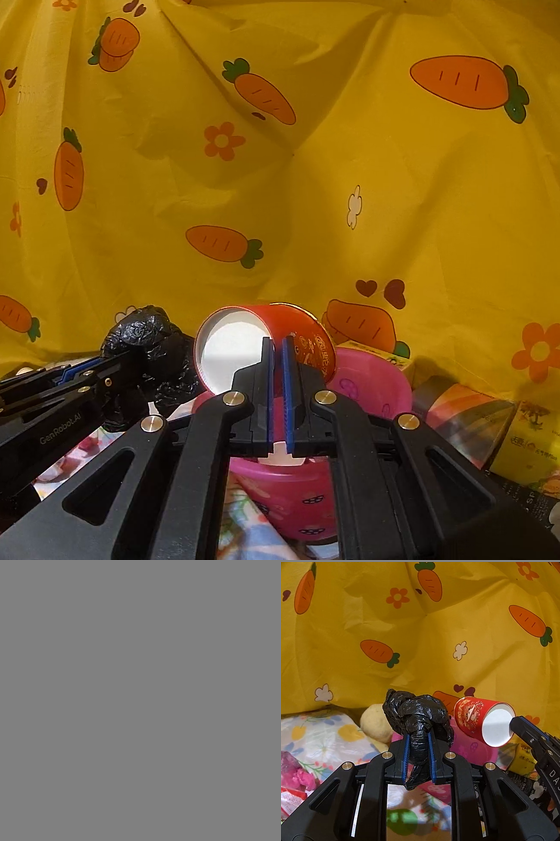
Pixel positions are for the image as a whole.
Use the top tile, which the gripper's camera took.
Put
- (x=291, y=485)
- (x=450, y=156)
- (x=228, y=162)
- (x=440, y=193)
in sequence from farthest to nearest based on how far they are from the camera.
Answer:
1. (x=228, y=162)
2. (x=440, y=193)
3. (x=450, y=156)
4. (x=291, y=485)

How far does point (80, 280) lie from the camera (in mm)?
387

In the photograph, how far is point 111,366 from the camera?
0.442 ft

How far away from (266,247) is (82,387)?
516 mm

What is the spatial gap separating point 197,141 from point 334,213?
0.310 metres

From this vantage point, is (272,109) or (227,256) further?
(227,256)

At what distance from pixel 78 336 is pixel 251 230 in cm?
45.0

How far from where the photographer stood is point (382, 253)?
38.0cm

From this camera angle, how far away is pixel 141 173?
0.486 m

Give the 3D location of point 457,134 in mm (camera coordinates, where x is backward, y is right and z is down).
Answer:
(-230, 214, -175)

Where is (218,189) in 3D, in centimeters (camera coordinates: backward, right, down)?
(-52.8, -13.0, -19.1)

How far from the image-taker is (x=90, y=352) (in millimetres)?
467

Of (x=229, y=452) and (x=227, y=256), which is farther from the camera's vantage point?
(x=227, y=256)

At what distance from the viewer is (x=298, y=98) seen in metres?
0.387

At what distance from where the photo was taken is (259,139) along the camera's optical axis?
49.2 cm

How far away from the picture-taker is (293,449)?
6.6 centimetres

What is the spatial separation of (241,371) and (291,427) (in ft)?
0.111
